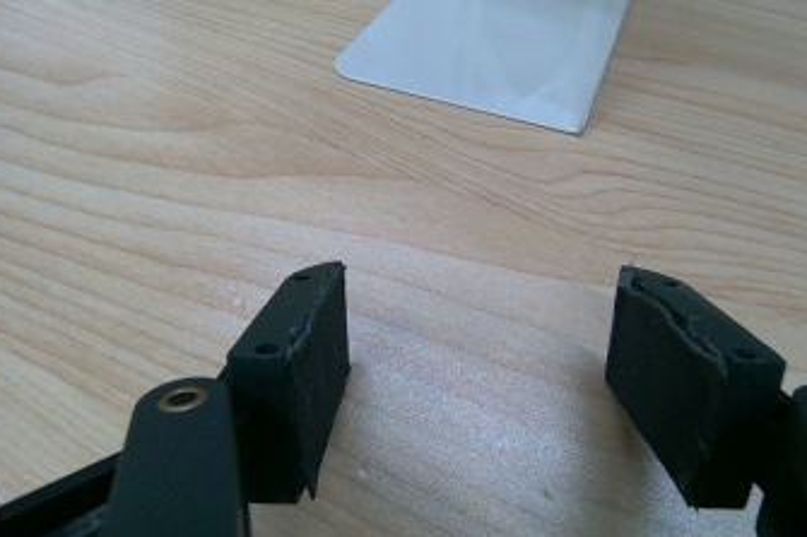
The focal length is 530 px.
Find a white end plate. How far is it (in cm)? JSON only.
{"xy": [499, 56], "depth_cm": 17.6}
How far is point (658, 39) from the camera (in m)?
0.186
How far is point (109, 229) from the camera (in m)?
0.128
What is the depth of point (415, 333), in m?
0.112
